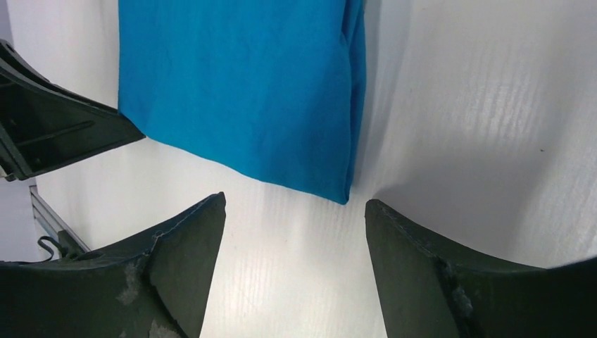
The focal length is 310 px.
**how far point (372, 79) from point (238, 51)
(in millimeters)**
Approx. 82 millimeters.

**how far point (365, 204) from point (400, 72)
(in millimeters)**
Approx. 65 millimeters.

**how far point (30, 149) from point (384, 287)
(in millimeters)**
Approx. 251 millimeters.

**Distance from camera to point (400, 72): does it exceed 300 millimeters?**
No.

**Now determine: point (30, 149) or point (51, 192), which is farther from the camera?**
Point (51, 192).

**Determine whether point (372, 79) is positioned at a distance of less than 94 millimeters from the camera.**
No.

